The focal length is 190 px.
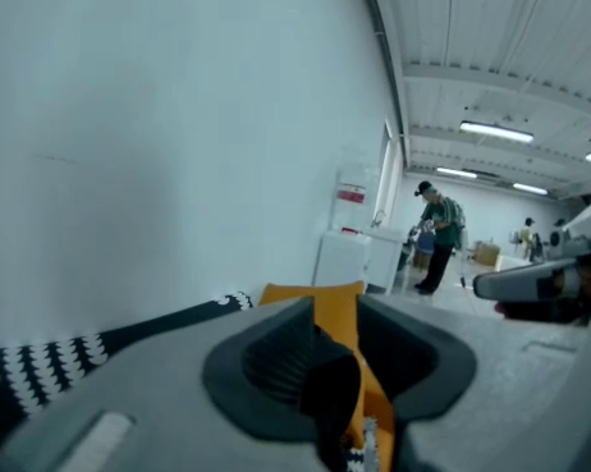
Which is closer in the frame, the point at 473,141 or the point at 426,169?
the point at 473,141

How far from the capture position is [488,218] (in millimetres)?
4346

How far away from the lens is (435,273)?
2.410 m

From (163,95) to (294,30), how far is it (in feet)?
2.050

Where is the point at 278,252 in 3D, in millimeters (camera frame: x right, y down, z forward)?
(-80, 77, 901)

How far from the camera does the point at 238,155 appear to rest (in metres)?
0.579

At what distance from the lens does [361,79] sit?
1173mm

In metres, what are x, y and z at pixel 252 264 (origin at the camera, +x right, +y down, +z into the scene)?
(-0.170, 0.113, 0.780)

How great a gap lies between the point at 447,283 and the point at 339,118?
362.0 cm

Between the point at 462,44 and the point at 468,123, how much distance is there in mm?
1386

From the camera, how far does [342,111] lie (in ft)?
3.466

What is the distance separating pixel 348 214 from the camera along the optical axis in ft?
3.947

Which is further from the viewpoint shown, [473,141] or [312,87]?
[473,141]

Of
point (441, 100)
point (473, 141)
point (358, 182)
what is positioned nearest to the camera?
point (358, 182)

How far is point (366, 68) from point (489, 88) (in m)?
1.595

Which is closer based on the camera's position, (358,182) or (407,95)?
(358,182)

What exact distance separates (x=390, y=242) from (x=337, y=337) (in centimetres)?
175.5

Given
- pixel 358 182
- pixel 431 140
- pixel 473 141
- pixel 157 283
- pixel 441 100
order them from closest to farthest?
pixel 157 283 < pixel 358 182 < pixel 441 100 < pixel 473 141 < pixel 431 140

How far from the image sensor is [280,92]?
61.9 cm

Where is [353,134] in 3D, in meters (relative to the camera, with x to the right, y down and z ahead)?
(0.440, -0.784, 1.318)

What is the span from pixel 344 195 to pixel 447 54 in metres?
2.146

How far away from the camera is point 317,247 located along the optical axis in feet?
4.134

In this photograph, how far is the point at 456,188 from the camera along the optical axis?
187.95 inches
